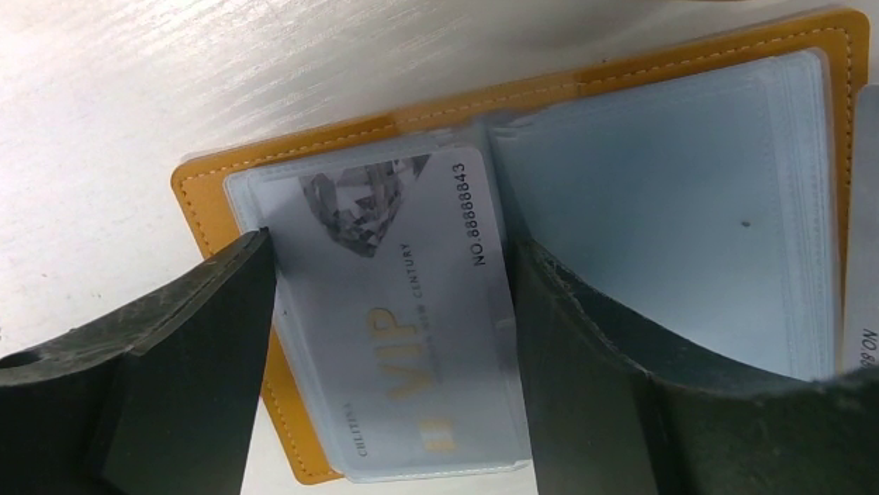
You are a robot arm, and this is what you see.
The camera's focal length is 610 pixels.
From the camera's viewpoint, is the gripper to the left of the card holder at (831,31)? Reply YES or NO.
YES
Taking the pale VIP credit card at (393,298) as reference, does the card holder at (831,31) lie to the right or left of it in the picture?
right
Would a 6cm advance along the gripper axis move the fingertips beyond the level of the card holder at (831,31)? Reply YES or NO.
YES
